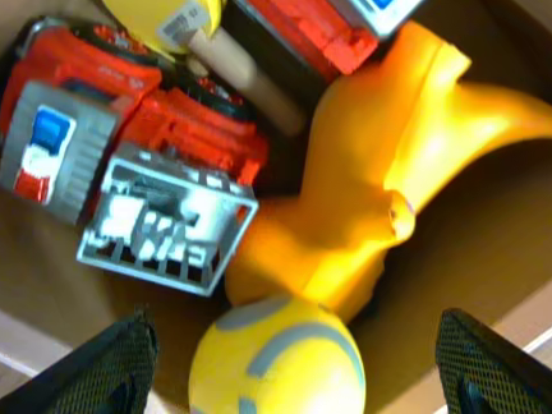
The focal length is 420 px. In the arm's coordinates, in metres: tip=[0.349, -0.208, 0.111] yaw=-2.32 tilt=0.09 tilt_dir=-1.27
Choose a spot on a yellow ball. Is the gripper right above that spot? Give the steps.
Yellow ball: pixel (276, 363)
Where the gripper would land: (288, 206)
Error right in the image ≈ -0.005 m
Error up in the image ≈ -0.025 m
Image right, in the arm's axes = (cos(yaw), sin(yaw)) = (cos(-2.32), sin(-2.32)) = (-0.681, -0.732)
Image up, in the arm's axes = (-sin(yaw), cos(yaw)) = (0.732, -0.681)
Move = error right * image right + error up * image up = -0.005 * (-0.681, -0.732) + (-0.025) * (0.732, -0.681) = (-0.015, 0.021) m
Goal = tip + move = (0.349, -0.208) + (-0.015, 0.021) = (0.334, -0.187) m
Distance to move = sqrt((-0.015)^2 + 0.021^2) = 0.026 m
Lined up (within 0.02 m)? 0.026 >= 0.02, so no
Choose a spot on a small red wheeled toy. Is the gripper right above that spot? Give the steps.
Small red wheeled toy: pixel (134, 156)
Where the gripper would land: (288, 206)
Error right in the image ≈ -0.044 m
Error up in the image ≈ 0.030 m
Image right, in the arm's axes = (cos(yaw), sin(yaw)) = (cos(-2.32), sin(-2.32)) = (-0.681, -0.732)
Image up, in the arm's axes = (-sin(yaw), cos(yaw)) = (0.732, -0.681)
Move = error right * image right + error up * image up = -0.044 * (-0.681, -0.732) + 0.030 * (0.732, -0.681) = (0.052, 0.012) m
Goal = tip + move = (0.349, -0.208) + (0.052, 0.012) = (0.401, -0.196) m
Distance to move = sqrt(0.052^2 + 0.012^2) = 0.053 m
Lined up (within 0.02 m)? 0.053 >= 0.02, so no
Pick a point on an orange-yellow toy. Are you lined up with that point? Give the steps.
Orange-yellow toy: pixel (406, 124)
Where the gripper would land: (288, 206)
Error right in the image ≈ 0.039 m
Error up in the image ≈ 0.034 m
Image right, in the arm's axes = (cos(yaw), sin(yaw)) = (cos(-2.32), sin(-2.32)) = (-0.681, -0.732)
Image up, in the arm's axes = (-sin(yaw), cos(yaw)) = (0.732, -0.681)
Move = error right * image right + error up * image up = 0.039 * (-0.681, -0.732) + 0.034 * (0.732, -0.681) = (-0.002, -0.052) m
Goal = tip + move = (0.349, -0.208) + (-0.002, -0.052) = (0.347, -0.260) m
Distance to move = sqrt((-0.002)^2 + (-0.052)^2) = 0.052 m
Lined up (within 0.02 m)? 0.052 >= 0.02, so no
